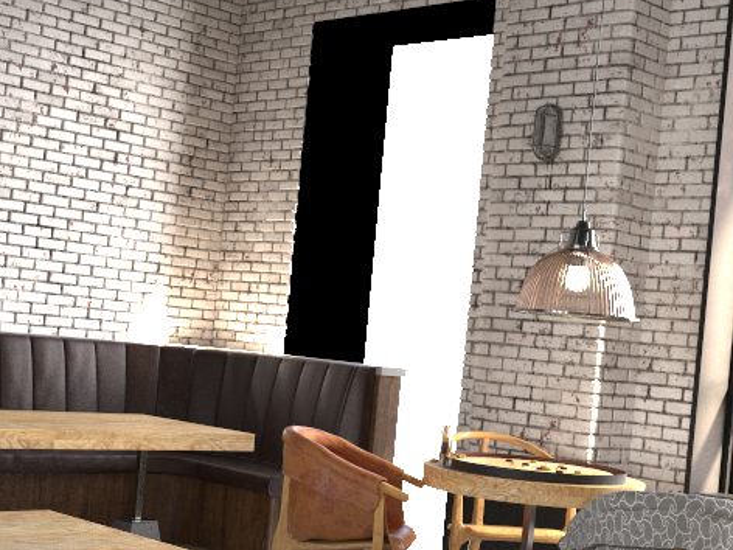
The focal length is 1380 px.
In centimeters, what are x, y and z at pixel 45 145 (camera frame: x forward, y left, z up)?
(872, 200, 80)

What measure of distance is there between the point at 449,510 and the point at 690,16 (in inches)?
119

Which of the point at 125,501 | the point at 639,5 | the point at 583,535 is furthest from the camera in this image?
the point at 125,501

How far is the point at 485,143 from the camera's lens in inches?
315

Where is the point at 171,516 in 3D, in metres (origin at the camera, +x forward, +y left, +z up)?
(8.12, 1.15, -1.43)

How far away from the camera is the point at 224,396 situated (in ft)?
28.2

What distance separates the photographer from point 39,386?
814 centimetres

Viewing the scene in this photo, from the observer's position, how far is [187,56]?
31.0ft

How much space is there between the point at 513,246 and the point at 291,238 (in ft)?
7.37

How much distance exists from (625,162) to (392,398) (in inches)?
83.2

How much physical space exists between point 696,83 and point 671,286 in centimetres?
104

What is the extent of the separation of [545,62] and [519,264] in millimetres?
1070

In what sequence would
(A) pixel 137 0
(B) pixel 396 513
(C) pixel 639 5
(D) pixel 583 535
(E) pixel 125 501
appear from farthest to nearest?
1. (A) pixel 137 0
2. (E) pixel 125 501
3. (C) pixel 639 5
4. (B) pixel 396 513
5. (D) pixel 583 535

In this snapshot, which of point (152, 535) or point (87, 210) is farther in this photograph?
point (87, 210)

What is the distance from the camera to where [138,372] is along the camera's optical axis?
8.59 metres

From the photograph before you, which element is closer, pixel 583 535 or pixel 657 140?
pixel 583 535

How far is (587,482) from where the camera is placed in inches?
213

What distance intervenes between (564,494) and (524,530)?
51 centimetres

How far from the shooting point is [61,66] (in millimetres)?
8786

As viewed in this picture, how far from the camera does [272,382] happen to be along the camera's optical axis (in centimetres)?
843

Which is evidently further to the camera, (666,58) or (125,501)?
(125,501)

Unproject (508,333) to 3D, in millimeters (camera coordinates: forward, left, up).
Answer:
(7274, -754, -310)

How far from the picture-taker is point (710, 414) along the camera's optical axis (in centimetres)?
681
